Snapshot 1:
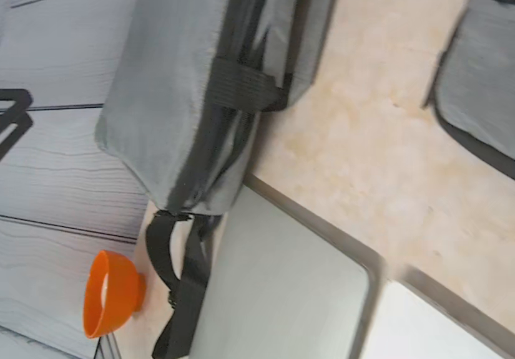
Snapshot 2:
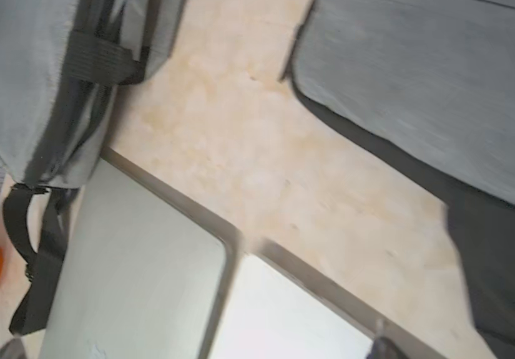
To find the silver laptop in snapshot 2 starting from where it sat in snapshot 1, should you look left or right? left
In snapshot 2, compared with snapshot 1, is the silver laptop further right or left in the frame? left
